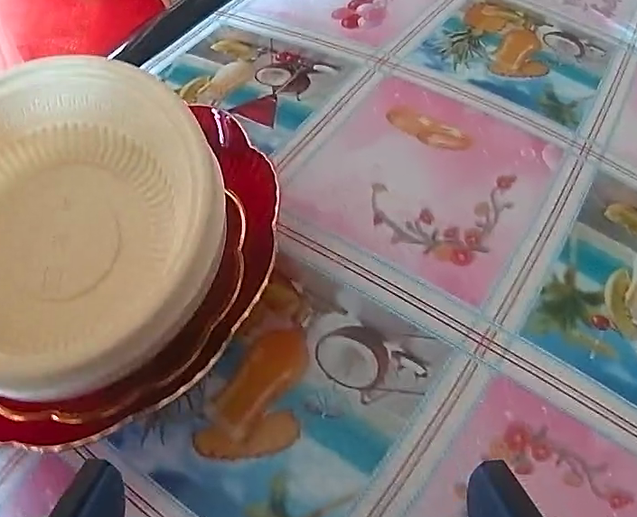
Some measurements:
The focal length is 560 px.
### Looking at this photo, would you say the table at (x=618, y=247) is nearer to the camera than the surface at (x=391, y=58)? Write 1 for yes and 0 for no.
1

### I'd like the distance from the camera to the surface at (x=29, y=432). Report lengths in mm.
around 182 millimeters

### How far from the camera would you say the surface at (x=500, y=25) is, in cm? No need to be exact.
around 38 centimeters

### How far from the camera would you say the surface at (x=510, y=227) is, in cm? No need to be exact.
around 28 centimeters

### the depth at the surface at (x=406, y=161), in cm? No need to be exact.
around 31 centimeters

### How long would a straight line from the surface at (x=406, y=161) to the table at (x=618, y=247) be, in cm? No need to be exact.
around 13 centimeters

